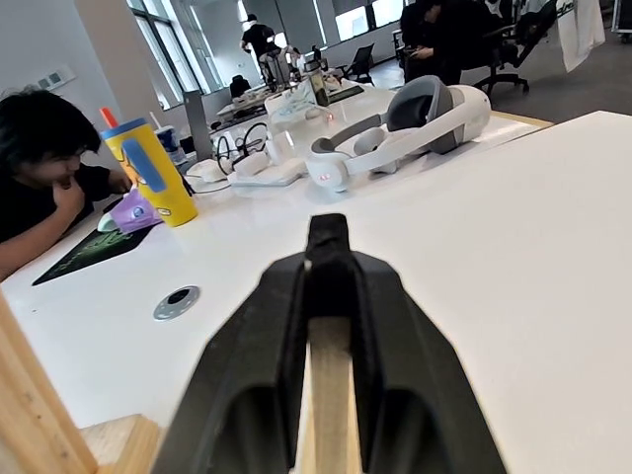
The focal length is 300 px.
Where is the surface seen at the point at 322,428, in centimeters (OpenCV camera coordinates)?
(0.1, 6.4, 10.8)

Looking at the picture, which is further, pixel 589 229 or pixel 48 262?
pixel 48 262

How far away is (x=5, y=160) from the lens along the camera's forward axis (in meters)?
0.799

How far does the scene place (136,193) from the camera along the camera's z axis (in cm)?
68.5

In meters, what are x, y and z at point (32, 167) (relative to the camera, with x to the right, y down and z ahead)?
(-0.806, -0.235, 0.830)

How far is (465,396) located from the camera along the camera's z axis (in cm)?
5.5

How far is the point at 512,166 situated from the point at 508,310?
0.800 feet

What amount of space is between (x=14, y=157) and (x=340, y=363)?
3.704 feet

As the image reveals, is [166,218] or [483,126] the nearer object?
[483,126]

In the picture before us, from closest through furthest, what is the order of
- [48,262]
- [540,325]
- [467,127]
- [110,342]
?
[540,325] < [110,342] < [467,127] < [48,262]

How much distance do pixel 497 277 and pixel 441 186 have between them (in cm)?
19.1

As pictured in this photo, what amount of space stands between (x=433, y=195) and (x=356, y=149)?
0.204 m

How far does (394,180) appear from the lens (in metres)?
0.468

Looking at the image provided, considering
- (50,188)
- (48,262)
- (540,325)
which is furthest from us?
(50,188)

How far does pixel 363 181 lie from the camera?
1.662 feet

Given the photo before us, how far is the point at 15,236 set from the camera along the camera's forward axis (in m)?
0.793

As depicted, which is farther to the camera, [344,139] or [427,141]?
[344,139]

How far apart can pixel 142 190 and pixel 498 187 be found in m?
0.607

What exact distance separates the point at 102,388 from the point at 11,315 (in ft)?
0.607

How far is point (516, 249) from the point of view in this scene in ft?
0.856

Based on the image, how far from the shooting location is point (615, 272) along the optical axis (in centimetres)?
21.0

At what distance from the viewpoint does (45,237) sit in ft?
2.683

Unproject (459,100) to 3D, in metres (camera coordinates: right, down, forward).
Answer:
(0.206, -0.224, 0.445)
